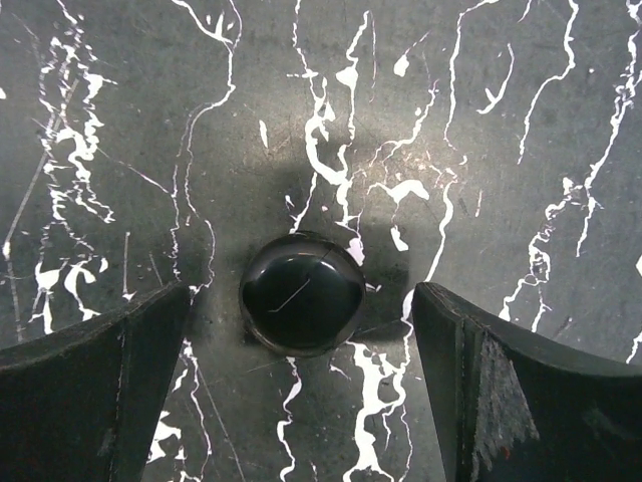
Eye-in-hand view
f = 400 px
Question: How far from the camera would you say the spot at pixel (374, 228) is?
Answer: about 6.4 in

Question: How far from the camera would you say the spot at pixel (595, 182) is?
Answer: about 6.4 in

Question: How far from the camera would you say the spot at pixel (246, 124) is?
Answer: about 6.1 in

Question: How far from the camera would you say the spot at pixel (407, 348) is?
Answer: about 6.8 in

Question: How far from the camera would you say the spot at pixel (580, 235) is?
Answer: about 6.5 in

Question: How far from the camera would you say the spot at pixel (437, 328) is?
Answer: about 4.7 in

